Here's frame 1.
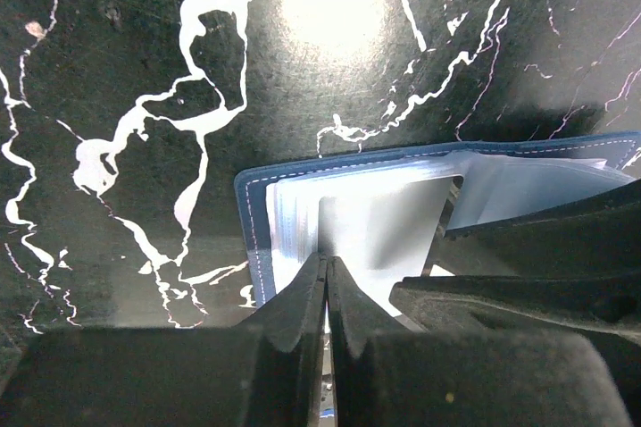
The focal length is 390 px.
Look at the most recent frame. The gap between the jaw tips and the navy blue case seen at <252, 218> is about 3 centimetres.
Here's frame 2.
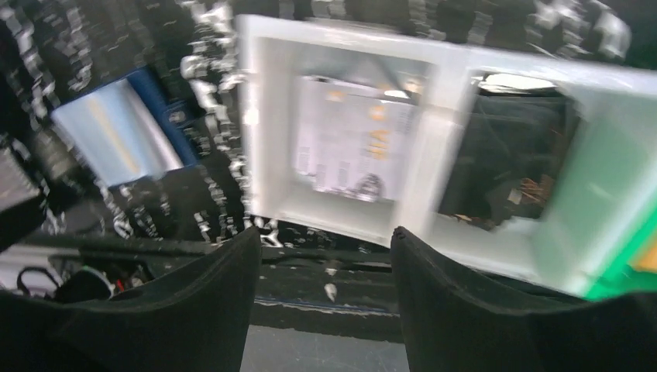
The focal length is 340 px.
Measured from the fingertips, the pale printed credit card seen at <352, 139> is 14 centimetres away.
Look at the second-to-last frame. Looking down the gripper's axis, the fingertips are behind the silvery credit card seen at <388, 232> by 1 centimetre.
